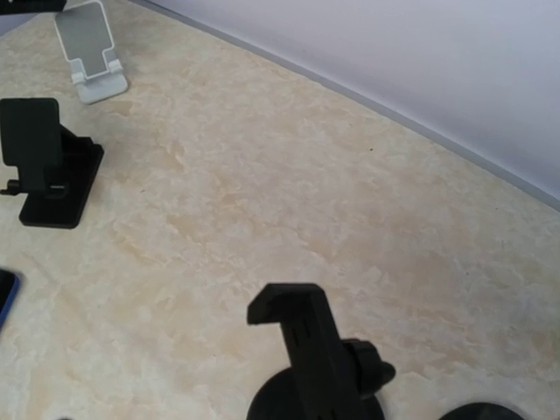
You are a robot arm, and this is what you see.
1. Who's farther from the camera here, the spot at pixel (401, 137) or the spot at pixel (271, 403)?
spot at pixel (401, 137)
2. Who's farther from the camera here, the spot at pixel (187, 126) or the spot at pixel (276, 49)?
spot at pixel (276, 49)
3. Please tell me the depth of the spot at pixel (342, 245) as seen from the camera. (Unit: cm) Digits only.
44.0
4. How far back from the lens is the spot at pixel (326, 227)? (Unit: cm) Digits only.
45.3
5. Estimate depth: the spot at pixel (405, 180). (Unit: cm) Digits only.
48.9
